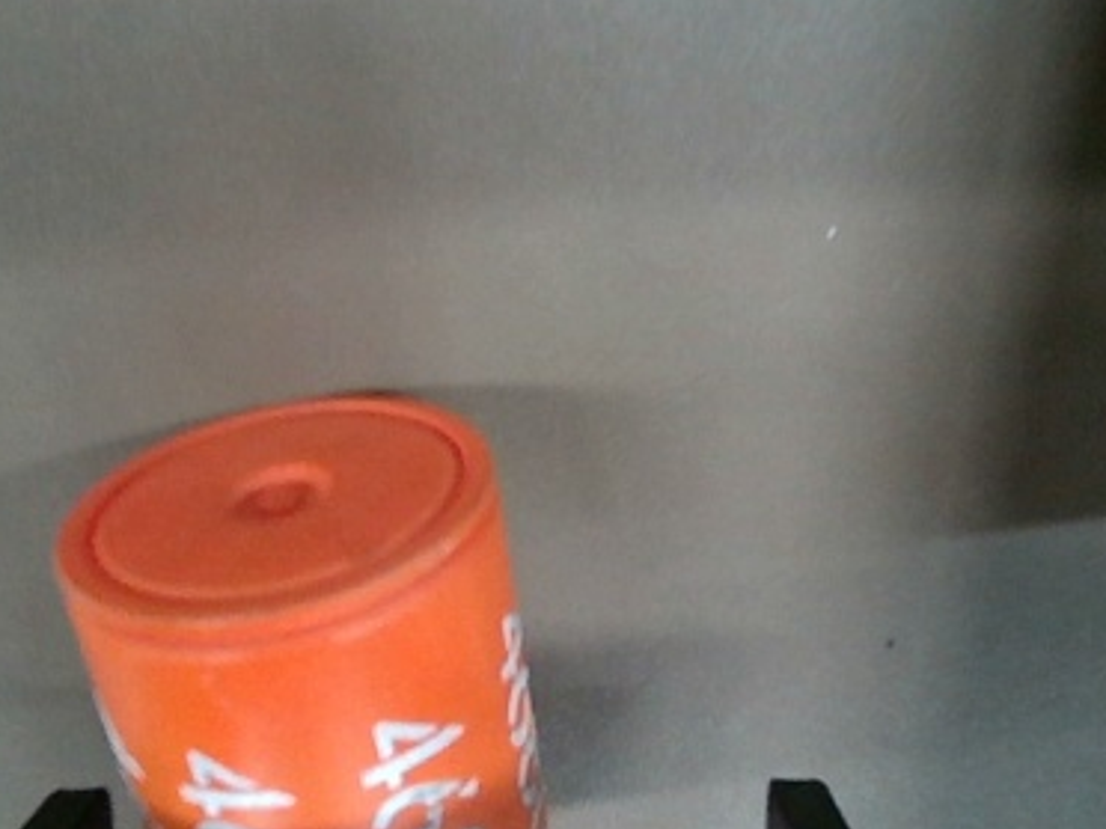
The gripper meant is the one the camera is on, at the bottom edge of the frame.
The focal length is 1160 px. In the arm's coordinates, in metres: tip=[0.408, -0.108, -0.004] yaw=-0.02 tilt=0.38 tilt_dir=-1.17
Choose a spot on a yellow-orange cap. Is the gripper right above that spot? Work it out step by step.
Yellow-orange cap: pixel (286, 586)
Going straight down, the gripper lands at: (445, 813)
Gap right in the picture ≈ -0.015 m
Gap up in the picture ≈ 0.063 m
Picture right, in the arm's axes = (cos(yaw), sin(yaw)) = (cos(-0.02), sin(-0.02)) = (1.000, -0.020)
Picture up, in the arm's axes = (-sin(yaw), cos(yaw)) = (0.020, 1.000)
Move = gap right * picture right + gap up * picture up = -0.015 * (1.000, -0.020) + 0.063 * (0.020, 1.000) = (-0.014, 0.063) m
Target = tip + move = (0.408, -0.108) + (-0.014, 0.063) = (0.394, -0.045) m
Length of the move = sqrt((-0.014)^2 + 0.063^2) = 0.065 m
Lined up (within 0.02 m)? 0.065 >= 0.02, so no
